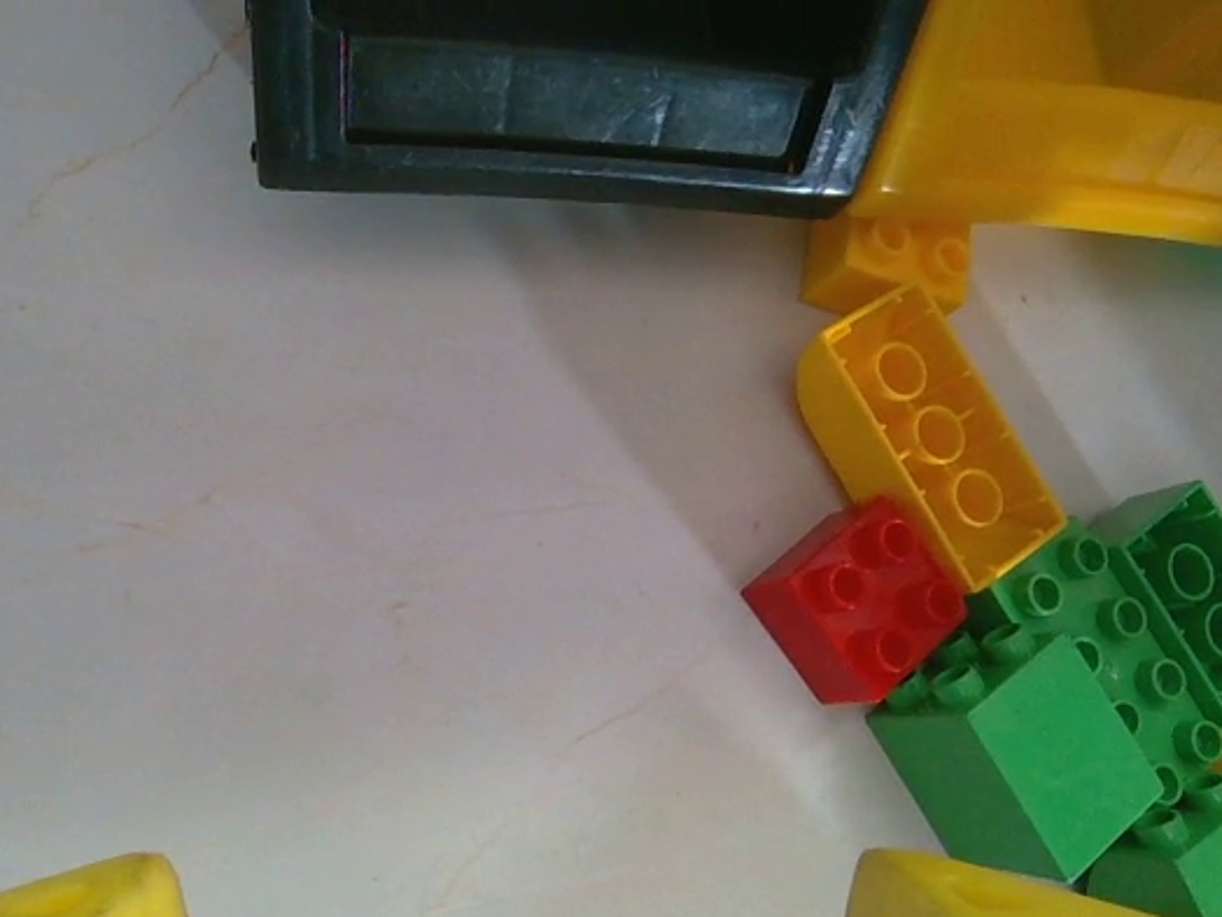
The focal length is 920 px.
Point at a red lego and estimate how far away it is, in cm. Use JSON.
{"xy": [854, 596], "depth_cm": 18.4}
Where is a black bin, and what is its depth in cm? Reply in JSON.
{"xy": [546, 106], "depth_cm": 16.7}
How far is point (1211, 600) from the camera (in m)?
0.212
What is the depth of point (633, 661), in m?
0.192
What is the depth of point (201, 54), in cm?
19.2
